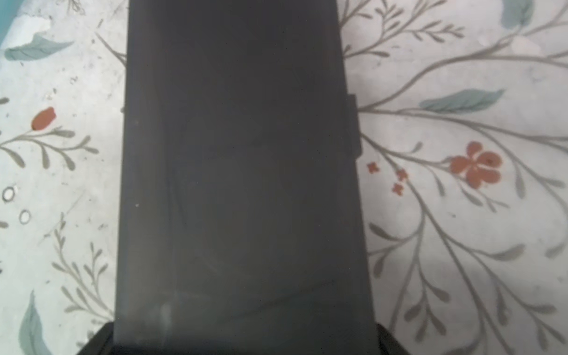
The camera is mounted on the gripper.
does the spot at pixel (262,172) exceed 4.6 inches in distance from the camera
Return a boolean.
False
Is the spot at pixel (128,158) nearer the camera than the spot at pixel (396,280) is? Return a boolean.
True
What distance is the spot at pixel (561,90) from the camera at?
4.9 inches
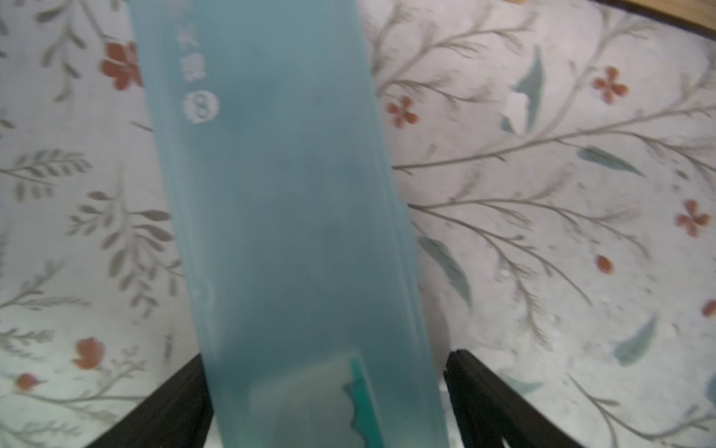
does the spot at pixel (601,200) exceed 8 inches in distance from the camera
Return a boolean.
False
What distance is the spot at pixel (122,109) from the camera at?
3.8 inches
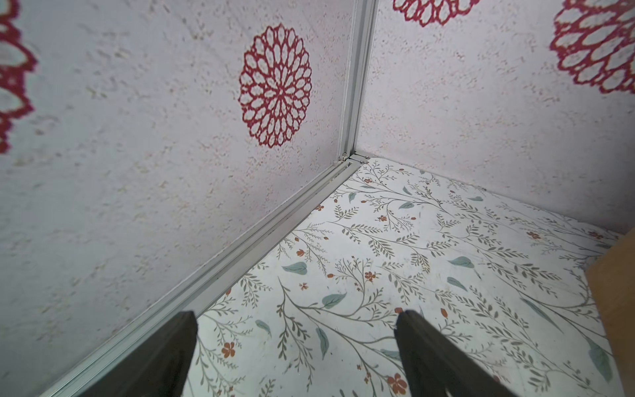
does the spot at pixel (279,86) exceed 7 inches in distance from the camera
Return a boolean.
True
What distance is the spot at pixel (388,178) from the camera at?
18.7 inches
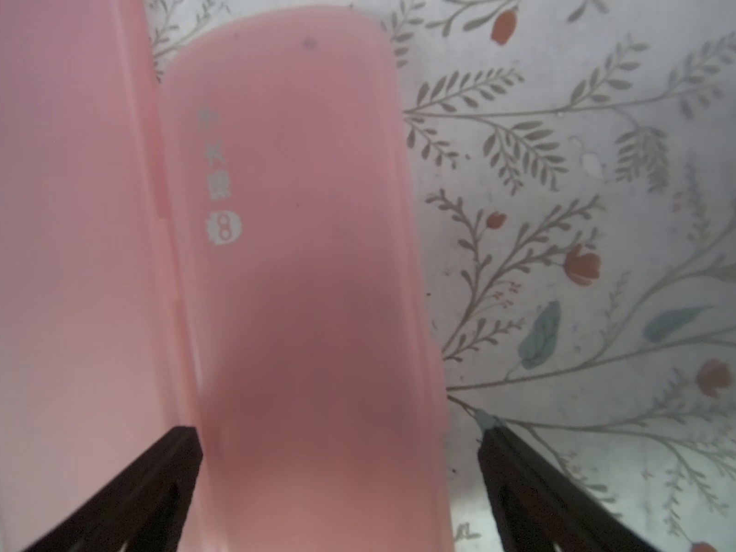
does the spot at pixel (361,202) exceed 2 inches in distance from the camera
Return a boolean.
True
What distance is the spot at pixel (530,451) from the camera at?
3.4 inches
